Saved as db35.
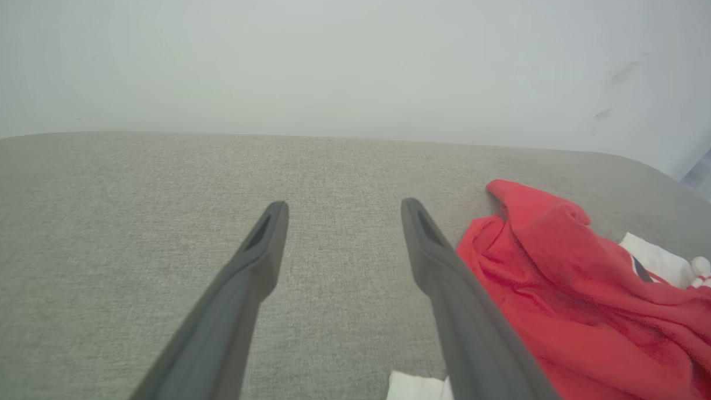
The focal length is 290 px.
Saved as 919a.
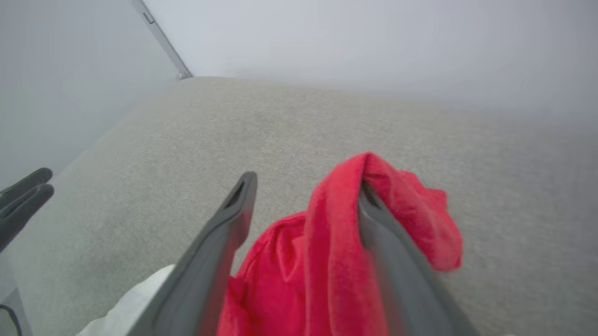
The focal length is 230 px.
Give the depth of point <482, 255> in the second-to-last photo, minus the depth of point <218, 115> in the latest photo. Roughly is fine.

-15 centimetres

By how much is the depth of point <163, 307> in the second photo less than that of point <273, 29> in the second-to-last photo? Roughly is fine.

40 centimetres

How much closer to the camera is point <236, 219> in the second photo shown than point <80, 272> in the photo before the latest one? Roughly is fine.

11 centimetres

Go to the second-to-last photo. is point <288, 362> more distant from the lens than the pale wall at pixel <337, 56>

no

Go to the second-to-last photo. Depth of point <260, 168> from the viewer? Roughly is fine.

31 centimetres

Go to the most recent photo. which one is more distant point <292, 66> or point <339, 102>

point <292, 66>

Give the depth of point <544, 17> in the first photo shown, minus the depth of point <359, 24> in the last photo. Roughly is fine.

8 centimetres

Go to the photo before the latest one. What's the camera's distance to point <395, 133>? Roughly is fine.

60 centimetres

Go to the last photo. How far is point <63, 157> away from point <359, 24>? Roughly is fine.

88 centimetres

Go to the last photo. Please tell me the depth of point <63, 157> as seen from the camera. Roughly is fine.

65 centimetres

